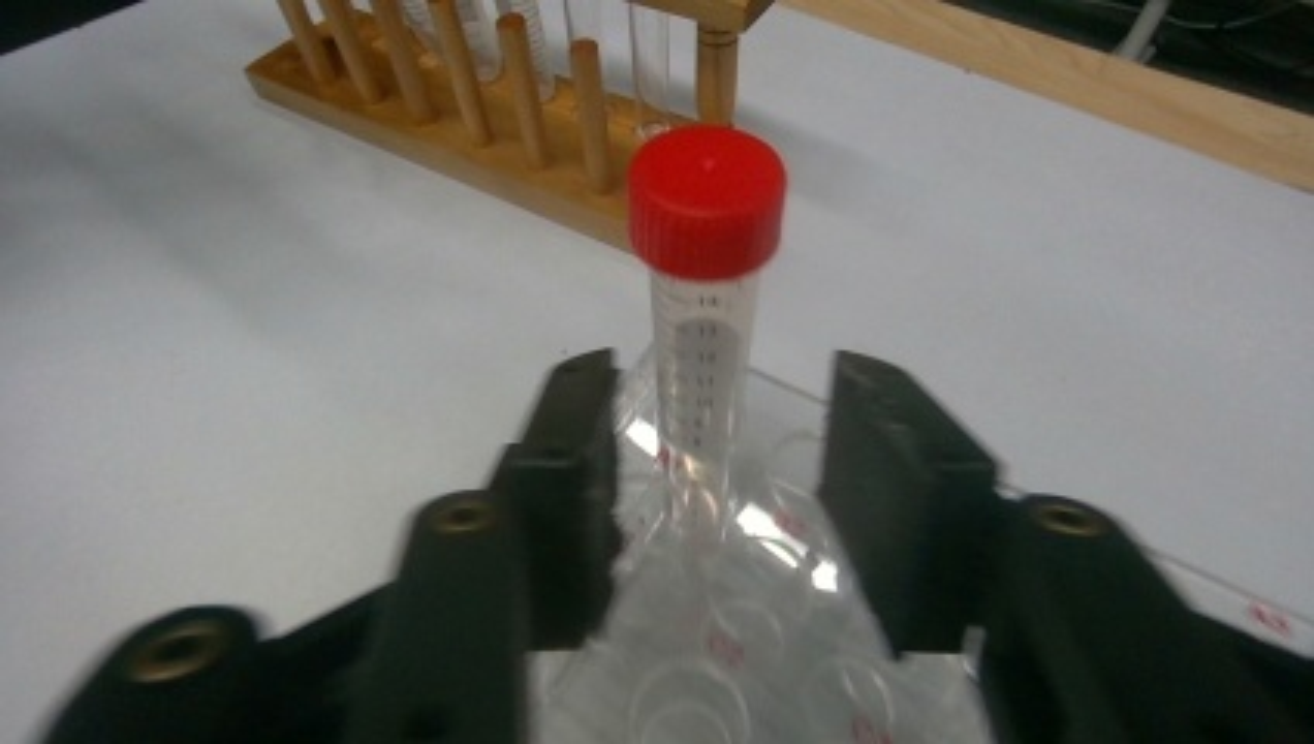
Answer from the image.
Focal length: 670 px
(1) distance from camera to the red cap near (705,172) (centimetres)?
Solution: I'd estimate 8.6 cm.
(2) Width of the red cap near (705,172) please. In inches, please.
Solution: The red cap near (705,172): about 0.8 in.
